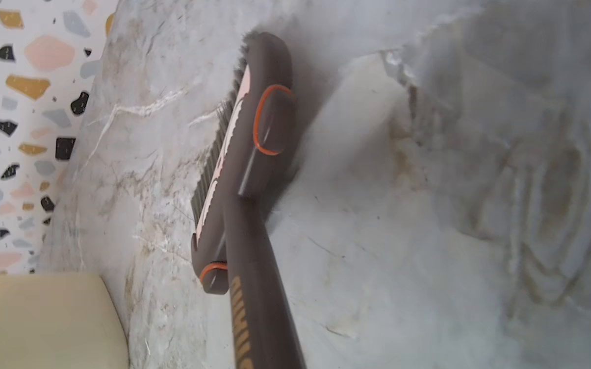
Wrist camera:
does pixel [303, 119] exceed 8.8 centimetres in distance from the camera
yes

Check whether the distance from the camera to pixel [104, 123] exceeds 100 centimetres.
no

Please identify which of pixel [499, 298] and pixel [210, 228] is nearest the camera.
Closer: pixel [499, 298]

Give me the range from the camera to pixel [582, 121]. Use cm.
Approximately 12.2 centimetres.

What's the z-distance of pixel [89, 23] from the camera, in cm?
Somewhere near 49.2 centimetres.

Pixel [305, 283] — depth, in cm?
It's 20.0 centimetres away.

